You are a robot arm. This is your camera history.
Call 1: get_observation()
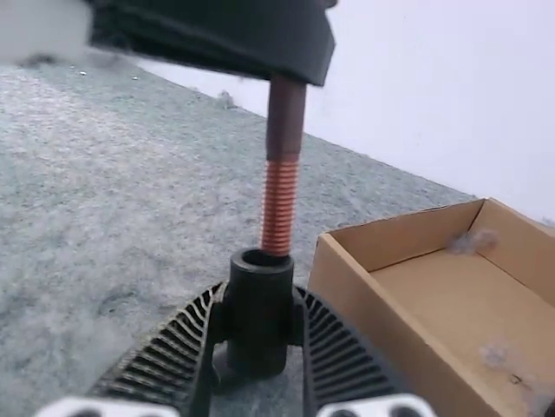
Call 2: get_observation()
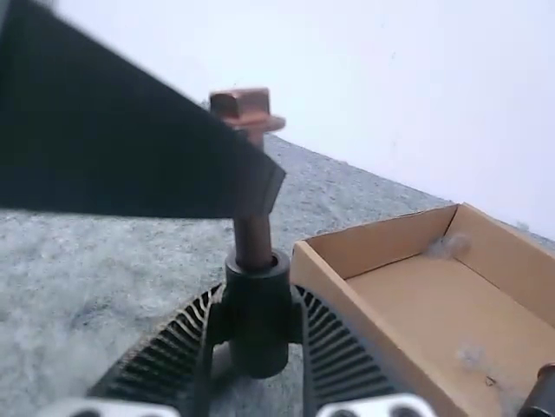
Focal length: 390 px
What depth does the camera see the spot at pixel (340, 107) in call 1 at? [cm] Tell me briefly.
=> Roughly 49.2 centimeters from the viewpoint.
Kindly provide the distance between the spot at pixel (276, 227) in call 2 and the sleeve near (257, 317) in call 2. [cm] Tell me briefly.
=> About 22.8 centimeters.
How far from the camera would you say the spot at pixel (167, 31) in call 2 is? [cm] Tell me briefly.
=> 57.4 centimeters or so.
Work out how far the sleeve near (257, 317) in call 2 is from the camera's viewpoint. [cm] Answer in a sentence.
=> The depth is 11.4 centimeters.
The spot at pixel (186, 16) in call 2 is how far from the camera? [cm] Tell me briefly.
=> Roughly 54.9 centimeters.
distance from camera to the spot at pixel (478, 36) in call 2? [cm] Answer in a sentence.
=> Its depth is about 38.2 centimeters.
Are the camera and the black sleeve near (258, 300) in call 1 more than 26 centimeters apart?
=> No
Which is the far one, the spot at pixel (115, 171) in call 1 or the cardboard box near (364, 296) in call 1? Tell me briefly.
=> The spot at pixel (115, 171) in call 1.
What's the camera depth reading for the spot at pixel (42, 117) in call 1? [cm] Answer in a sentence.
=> That's 43.1 centimeters.
